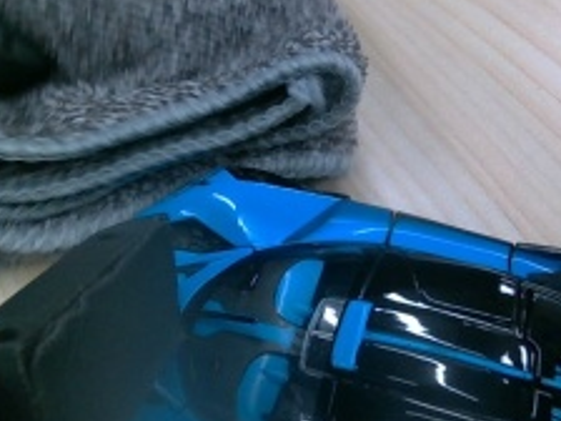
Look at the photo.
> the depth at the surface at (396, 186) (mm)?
About 139 mm
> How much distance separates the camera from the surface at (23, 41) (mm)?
About 138 mm
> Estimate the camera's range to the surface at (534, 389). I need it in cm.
About 7.3 cm
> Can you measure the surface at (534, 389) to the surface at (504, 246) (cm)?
About 3.2 cm
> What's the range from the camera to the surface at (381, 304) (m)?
About 0.086 m
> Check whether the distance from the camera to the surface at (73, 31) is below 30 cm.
Yes
